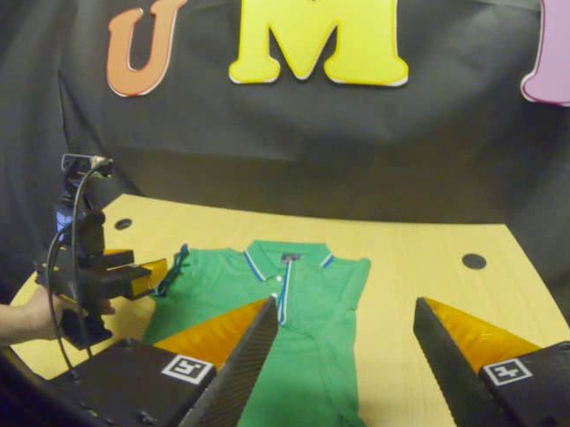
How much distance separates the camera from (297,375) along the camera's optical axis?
1.065ft

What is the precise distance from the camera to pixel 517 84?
0.314 m

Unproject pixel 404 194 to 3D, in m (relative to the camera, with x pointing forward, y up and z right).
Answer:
(0.551, 0.042, 0.251)

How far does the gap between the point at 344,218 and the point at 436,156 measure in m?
0.269

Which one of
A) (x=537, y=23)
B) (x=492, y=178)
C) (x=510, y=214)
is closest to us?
(x=537, y=23)

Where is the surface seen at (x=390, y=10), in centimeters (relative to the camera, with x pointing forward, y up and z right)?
(32.9, 38.9, 15.8)

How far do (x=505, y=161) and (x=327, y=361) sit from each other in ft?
1.731

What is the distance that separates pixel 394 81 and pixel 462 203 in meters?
0.343

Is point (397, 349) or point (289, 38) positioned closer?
point (397, 349)

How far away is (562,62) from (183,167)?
0.873 meters

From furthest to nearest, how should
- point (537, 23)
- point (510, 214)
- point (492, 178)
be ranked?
point (510, 214), point (492, 178), point (537, 23)

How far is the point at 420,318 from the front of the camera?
128 millimetres

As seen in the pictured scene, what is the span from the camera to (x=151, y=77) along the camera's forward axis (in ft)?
1.788

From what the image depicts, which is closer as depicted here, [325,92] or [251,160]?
[325,92]

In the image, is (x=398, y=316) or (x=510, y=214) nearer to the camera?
(x=398, y=316)

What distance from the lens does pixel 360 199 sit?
0.589m

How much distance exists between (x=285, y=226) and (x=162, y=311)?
0.349 metres

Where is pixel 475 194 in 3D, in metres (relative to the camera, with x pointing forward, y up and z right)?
(0.504, 0.037, 0.408)

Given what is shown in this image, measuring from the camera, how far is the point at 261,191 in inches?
25.44

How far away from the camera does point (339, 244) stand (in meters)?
0.574

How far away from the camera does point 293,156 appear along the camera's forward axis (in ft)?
1.811

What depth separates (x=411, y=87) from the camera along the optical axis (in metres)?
0.398

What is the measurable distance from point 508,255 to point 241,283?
0.550m
